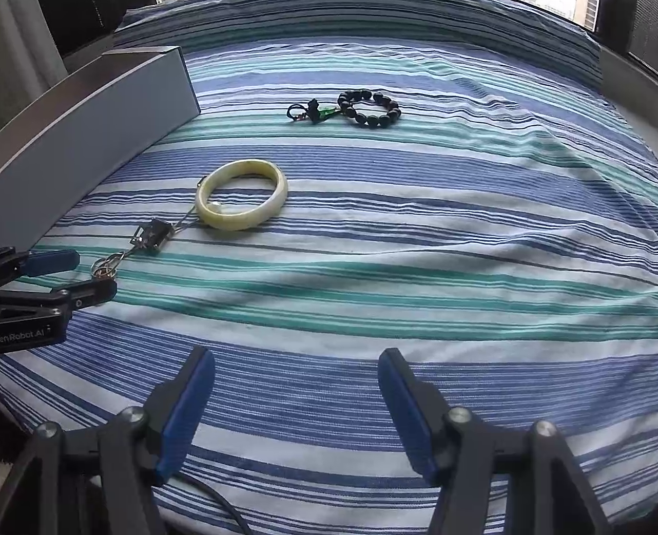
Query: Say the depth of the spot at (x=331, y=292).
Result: Close to 201 mm.
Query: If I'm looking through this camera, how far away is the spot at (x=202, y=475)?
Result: 138 mm, roughly.
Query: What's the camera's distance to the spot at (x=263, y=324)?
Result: Approximately 191 mm.
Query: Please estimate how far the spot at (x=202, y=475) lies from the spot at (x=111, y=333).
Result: Around 123 mm.
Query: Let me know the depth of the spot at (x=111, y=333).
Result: Close to 187 mm.
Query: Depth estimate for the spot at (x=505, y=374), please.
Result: The depth is 165 mm.
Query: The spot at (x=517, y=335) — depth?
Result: Maybe 178 mm.
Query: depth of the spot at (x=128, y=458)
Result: I'd estimate 54 mm.
